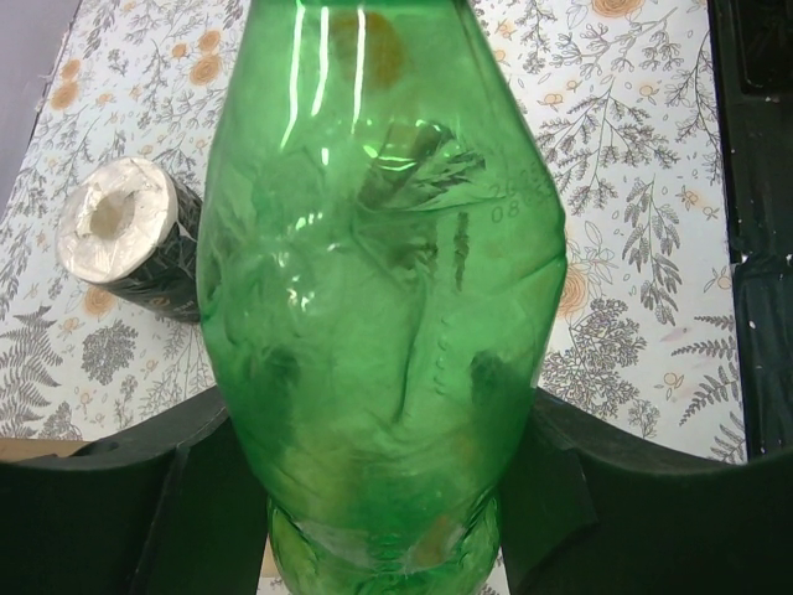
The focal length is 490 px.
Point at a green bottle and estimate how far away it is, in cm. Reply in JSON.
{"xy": [381, 244], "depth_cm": 6.1}
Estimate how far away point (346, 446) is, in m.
0.067
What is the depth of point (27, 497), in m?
0.045
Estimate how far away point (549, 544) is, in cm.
8.3
